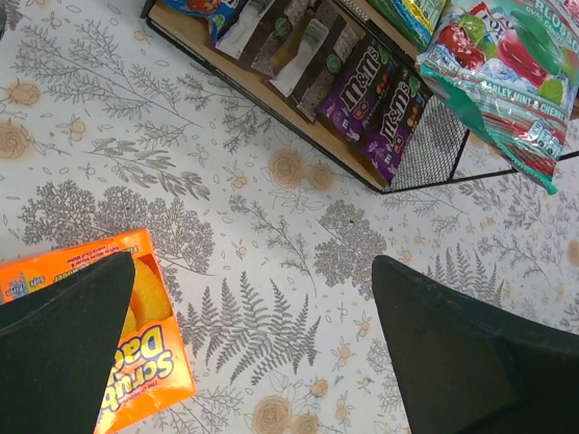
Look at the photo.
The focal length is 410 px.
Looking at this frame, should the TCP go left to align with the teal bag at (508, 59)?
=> no
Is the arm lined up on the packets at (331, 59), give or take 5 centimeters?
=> no
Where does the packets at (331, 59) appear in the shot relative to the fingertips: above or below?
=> above
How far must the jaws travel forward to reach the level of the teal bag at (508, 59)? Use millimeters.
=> 154 millimeters
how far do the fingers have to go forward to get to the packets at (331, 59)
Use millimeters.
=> 286 millimeters
